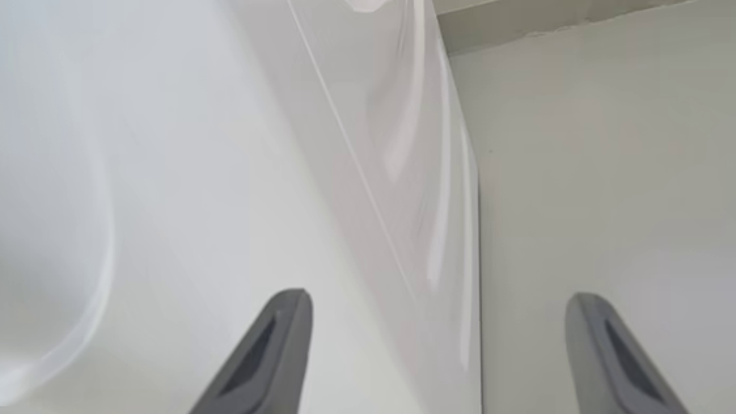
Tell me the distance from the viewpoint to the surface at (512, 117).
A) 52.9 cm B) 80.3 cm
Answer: B)
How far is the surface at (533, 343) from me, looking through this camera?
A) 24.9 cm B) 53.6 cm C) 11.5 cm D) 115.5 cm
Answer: B)
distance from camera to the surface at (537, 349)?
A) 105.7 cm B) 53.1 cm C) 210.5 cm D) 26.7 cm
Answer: B)
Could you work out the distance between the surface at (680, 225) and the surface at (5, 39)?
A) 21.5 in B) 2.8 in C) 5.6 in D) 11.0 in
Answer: A)
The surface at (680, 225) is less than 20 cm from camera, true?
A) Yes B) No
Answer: B)
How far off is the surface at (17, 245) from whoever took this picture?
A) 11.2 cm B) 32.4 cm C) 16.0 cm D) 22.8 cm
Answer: B)
